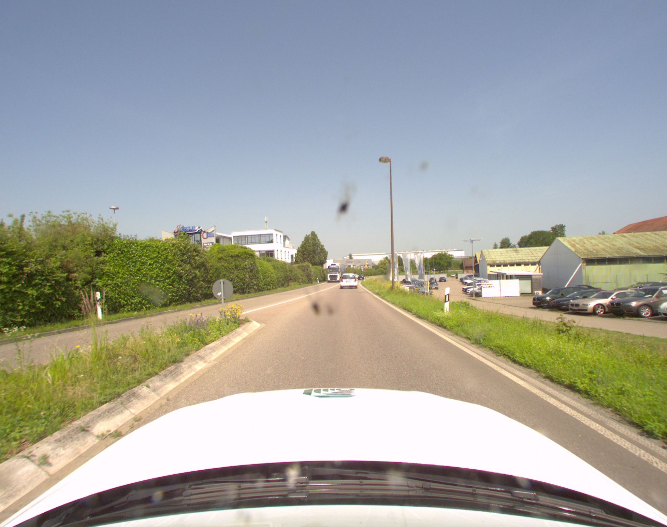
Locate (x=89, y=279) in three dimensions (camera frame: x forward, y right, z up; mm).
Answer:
(12438, -9840, -637)

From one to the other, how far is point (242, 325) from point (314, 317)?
2.79 m

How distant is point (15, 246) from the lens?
9.11 m

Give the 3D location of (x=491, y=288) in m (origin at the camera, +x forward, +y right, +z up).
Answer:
(39.45, 19.39, -3.08)

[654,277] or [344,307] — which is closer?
[344,307]

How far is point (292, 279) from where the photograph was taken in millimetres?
42746

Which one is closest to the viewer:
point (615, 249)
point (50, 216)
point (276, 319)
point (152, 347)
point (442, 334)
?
point (152, 347)

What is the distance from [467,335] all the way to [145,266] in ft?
45.7

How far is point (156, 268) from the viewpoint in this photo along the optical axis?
49.7 feet

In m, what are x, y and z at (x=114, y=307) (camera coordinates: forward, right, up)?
(12.83, -9.12, -1.82)

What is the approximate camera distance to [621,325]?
1562 cm

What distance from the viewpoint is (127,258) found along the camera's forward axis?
1382cm

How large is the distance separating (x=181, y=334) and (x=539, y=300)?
28.5 meters

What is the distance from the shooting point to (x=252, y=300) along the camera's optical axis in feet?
67.2

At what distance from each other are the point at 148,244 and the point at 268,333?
10.9 metres

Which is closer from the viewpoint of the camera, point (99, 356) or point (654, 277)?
point (99, 356)

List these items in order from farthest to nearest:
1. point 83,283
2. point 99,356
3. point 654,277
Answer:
1. point 654,277
2. point 83,283
3. point 99,356

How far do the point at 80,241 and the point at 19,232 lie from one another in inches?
73.4

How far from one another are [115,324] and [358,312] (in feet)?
29.2

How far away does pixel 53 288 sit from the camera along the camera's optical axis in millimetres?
10328

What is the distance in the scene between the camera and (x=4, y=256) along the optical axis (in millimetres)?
9013

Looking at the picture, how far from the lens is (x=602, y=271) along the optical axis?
37287mm

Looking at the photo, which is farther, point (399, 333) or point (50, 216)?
point (50, 216)
